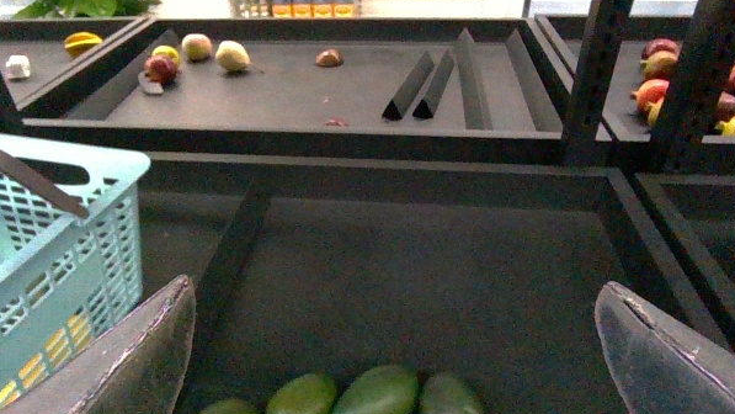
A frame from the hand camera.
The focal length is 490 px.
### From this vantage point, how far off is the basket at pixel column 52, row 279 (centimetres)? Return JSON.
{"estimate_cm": 42.2}

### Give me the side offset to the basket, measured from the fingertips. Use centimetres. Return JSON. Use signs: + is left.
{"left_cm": 27.1}

